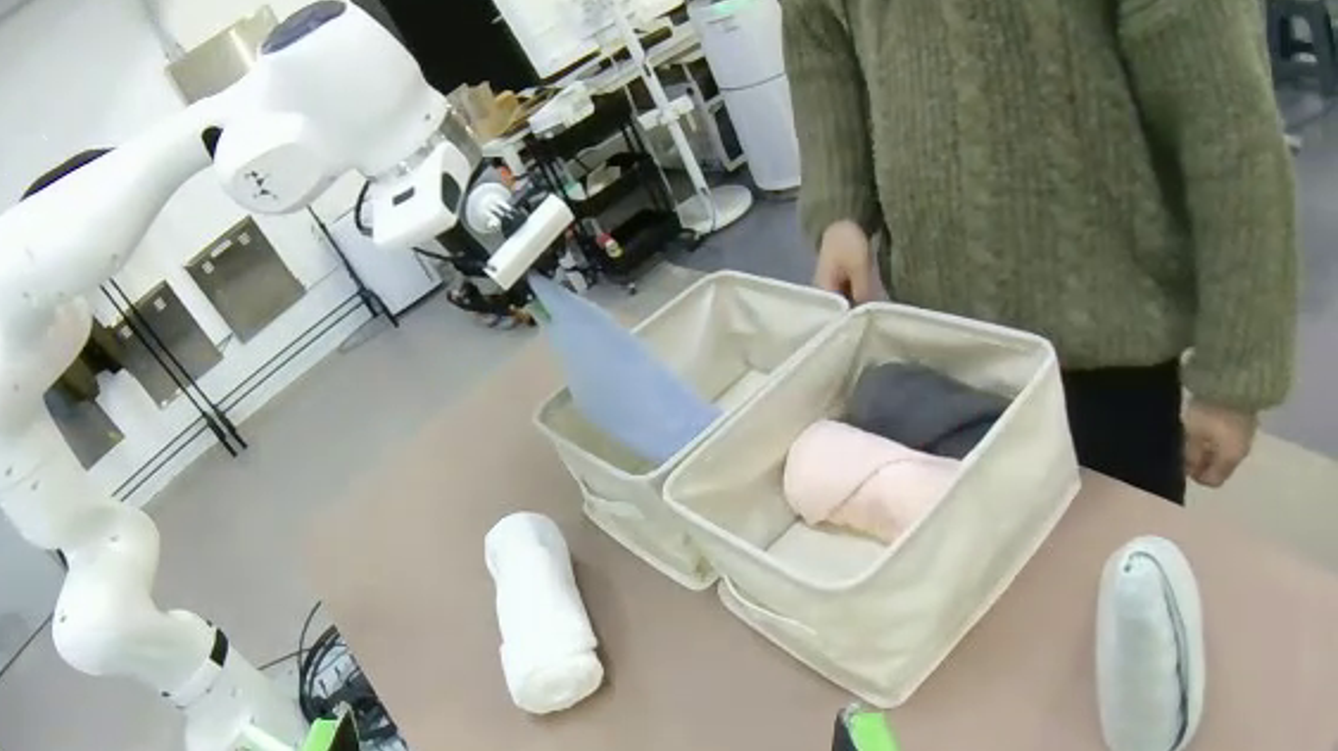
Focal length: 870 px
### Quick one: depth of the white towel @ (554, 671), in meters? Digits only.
0.717

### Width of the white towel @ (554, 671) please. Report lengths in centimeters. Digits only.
7.5

